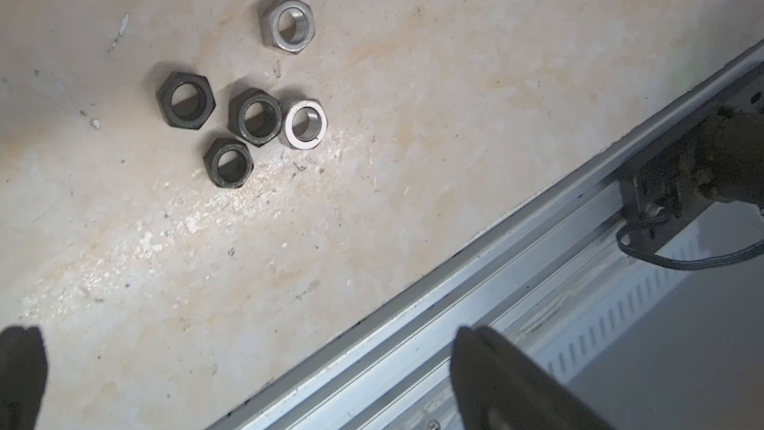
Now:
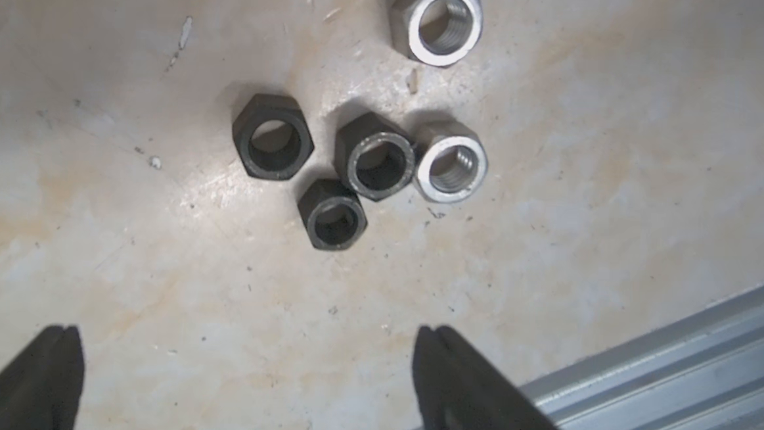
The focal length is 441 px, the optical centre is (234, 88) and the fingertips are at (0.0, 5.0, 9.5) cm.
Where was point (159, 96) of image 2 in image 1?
[102, 70]
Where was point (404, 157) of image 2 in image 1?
[275, 112]
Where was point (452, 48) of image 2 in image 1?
[299, 40]
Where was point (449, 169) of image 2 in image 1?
[304, 126]
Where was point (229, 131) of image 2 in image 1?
[154, 97]
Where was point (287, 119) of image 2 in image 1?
[197, 83]
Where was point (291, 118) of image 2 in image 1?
[200, 82]
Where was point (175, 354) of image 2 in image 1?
[101, 303]
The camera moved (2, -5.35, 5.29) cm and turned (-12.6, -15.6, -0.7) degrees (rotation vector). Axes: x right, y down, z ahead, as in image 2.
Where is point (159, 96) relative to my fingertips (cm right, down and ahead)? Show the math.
Match in image 1: (102, 70)
Lens distortion: small
With the camera's turn undone = (102, 70) rotated by (12.6, 15.6, 0.7) degrees = (225, -28)
Disparity in y = -28 - 96 = -124 px
Pixels from centre = -28 - 88 = -116 px
Depth = (focal length * move down - pixels from centre * move ahead) / disparity = (441 * (-5.35) - (-116) * 5.29) / (-124) = (-2359.35 - (-613.64)) / (-124) = -1745.71 / (-124) = 14.1 cm
Right of the camera = (x - centre x) * depth / focal length = (159 - 234) * 14.1 / 441 = -2.4 cm
Down from the camera = (y - centre y) * depth / focal length = (96 - 88) * 14.1 / 441 = 0.3 cm
Offset = (right, down, depth) - fingertips = (-2.4, 0.3, 14.1) - (0.0, 5.0, 9.5) = (-2.4, -4.7, 4.6) cm
Between the fingers? no
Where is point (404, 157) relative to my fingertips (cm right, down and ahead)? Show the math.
Match in image 1: (275, 112)
Lens distortion: small
With the camera's turn undone = (275, 112) rotated by (12.6, 15.6, 0.7) degrees = (405, 13)
Disparity in y = 13 - 157 = -144 px
Pixels from centre = 13 - 88 = -75 px
Depth = (focal length * move down - pixels from centre * move ahead) / disparity = (441 * (-5.35) - (-75) * 5.29) / (-144) = (-2359.35 - (-396.75)) / (-144) = -1962.6 / (-144) = 13.6 cm
Right of the camera = (x - centre x) * depth / focal length = (404 - 234) * 13.6 / 441 = 5.2 cm
Down from the camera = (y - centre y) * depth / focal length = (157 - 88) * 13.6 / 441 = 2.1 cm
Offset = (right, down, depth) - fingertips = (5.2, 2.1, 13.6) - (0.0, 5.0, 9.5) = (5.2, -2.9, 4.1) cm
Between the fingers? no
